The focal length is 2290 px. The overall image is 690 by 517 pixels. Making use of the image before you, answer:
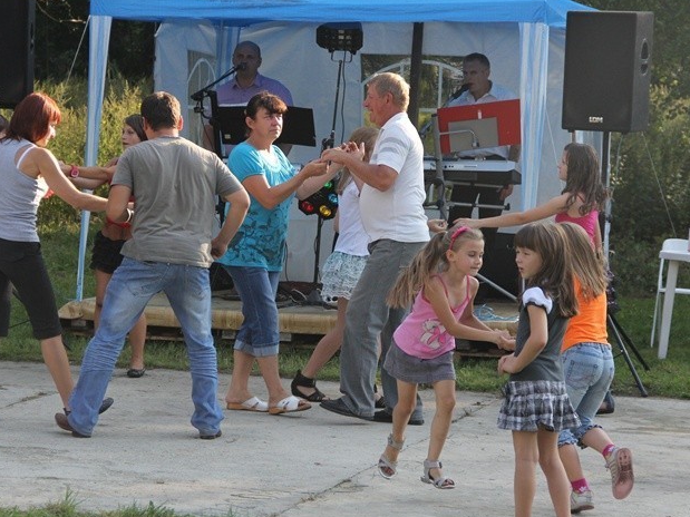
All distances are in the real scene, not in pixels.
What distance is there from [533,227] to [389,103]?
320cm

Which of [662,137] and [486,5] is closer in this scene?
[486,5]

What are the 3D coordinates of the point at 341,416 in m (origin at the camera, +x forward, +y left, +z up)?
(12.19, 0.02, -0.84)

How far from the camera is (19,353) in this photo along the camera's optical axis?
14.9 metres

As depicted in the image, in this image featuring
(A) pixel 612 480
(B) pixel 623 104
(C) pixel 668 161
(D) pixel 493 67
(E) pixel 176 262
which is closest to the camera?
(A) pixel 612 480

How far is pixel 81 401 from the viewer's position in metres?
10.7

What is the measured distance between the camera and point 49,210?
2719 cm

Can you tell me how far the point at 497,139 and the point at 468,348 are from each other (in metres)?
2.05

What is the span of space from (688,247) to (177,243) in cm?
634

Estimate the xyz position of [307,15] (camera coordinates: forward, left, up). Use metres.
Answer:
(15.35, 0.25, 1.63)

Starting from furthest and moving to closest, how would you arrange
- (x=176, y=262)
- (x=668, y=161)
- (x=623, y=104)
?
(x=668, y=161)
(x=623, y=104)
(x=176, y=262)

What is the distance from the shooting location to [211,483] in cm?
947

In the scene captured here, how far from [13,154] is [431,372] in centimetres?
251

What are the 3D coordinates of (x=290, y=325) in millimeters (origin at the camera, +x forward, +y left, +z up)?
(15470, 369, -456)

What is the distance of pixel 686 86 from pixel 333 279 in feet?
50.7

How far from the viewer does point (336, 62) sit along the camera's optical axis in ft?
64.0

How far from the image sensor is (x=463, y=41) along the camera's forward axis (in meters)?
19.2

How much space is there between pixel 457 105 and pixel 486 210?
88 cm

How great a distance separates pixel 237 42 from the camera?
2016 centimetres

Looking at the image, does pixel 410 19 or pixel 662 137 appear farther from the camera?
pixel 662 137

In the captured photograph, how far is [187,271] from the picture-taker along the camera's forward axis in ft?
35.4

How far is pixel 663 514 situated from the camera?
915 centimetres

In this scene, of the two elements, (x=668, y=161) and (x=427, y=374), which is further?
(x=668, y=161)
